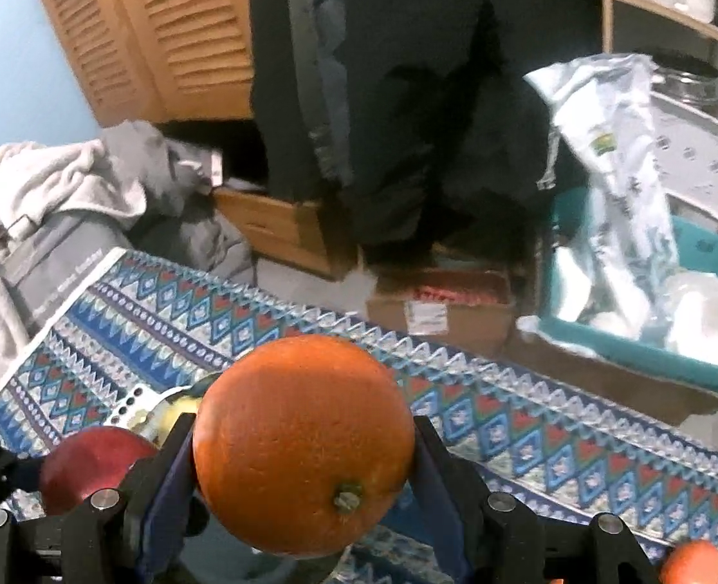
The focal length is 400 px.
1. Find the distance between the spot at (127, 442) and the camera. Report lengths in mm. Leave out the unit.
144
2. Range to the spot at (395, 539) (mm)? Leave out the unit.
261
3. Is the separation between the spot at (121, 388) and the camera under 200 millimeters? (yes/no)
No
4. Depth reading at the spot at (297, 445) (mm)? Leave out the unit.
81
